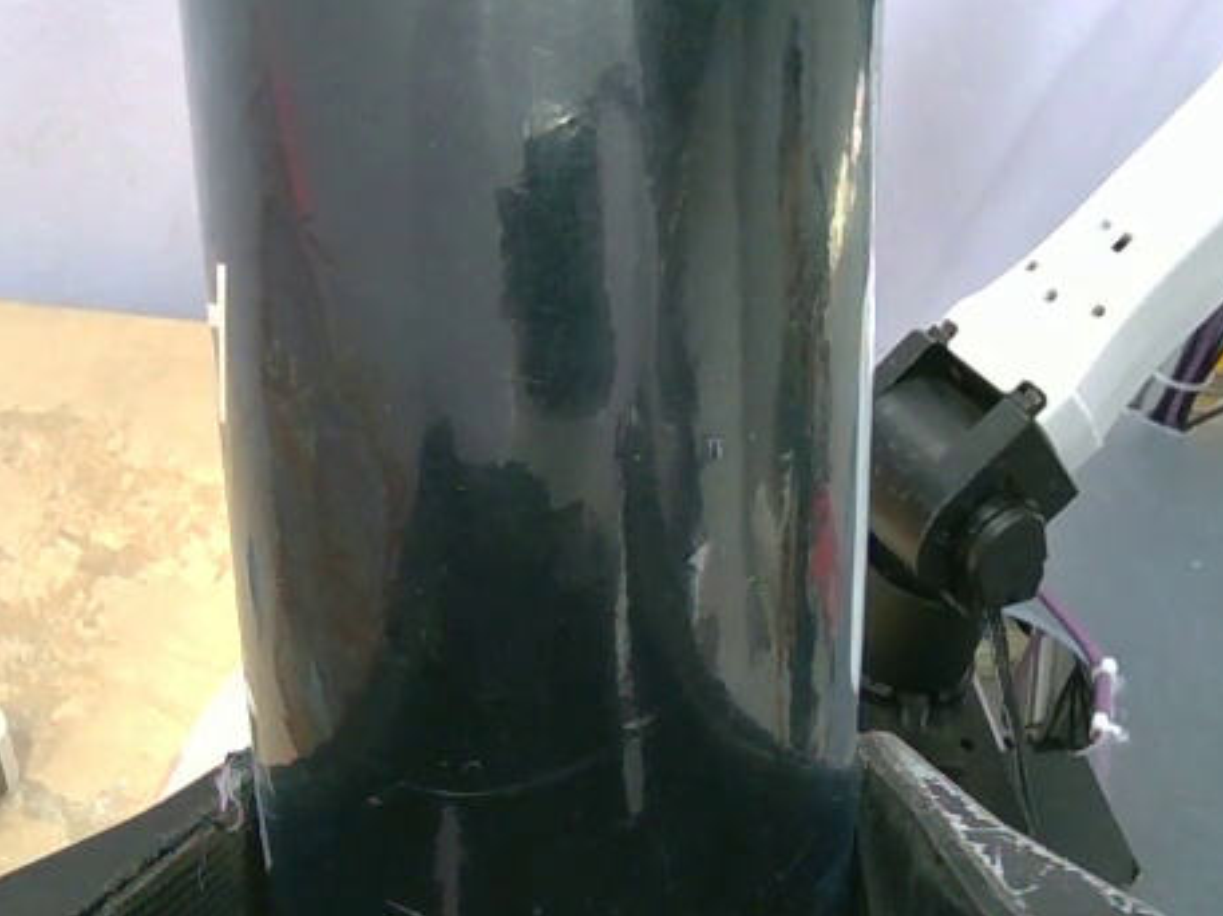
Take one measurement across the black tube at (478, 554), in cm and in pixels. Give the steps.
True size ~ 5.5 cm
Edges: (236, 554), (857, 554)
Apparent size = 857 - 236 = 621 px
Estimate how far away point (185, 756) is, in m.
0.419
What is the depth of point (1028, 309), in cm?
41.4
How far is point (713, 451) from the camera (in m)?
0.091
